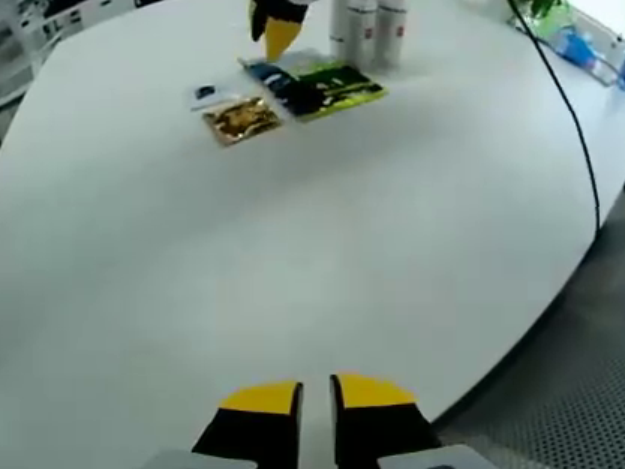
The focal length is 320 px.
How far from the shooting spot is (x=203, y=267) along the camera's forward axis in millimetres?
191

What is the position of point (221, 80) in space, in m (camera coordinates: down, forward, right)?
(-0.183, 0.337, -0.110)

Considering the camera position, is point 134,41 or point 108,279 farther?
point 134,41

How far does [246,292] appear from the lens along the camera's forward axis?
0.598ft

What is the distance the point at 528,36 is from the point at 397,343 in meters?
1.001

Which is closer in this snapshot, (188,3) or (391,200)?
(391,200)

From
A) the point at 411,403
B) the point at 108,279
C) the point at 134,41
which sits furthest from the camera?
the point at 134,41

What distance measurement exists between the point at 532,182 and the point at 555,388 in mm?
193

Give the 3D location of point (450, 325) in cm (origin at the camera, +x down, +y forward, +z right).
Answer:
(5.4, 17.1, 8.2)

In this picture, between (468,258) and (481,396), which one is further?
(468,258)

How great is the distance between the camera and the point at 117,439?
124 millimetres

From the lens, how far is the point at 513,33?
0.624m

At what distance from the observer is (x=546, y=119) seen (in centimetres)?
33.2

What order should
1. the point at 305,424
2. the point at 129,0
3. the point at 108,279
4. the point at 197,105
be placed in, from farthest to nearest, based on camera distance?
1. the point at 129,0
2. the point at 197,105
3. the point at 108,279
4. the point at 305,424

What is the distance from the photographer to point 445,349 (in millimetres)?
162

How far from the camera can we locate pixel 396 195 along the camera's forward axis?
230 millimetres

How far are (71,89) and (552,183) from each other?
0.672 meters

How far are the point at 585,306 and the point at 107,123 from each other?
496mm

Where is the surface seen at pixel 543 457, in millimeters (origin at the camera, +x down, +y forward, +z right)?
(132, 113, 134)

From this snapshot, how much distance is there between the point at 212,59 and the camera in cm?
37.7

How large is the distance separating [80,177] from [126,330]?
0.174 metres

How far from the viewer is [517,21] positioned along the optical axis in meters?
0.678

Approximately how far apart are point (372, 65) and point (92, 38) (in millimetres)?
742
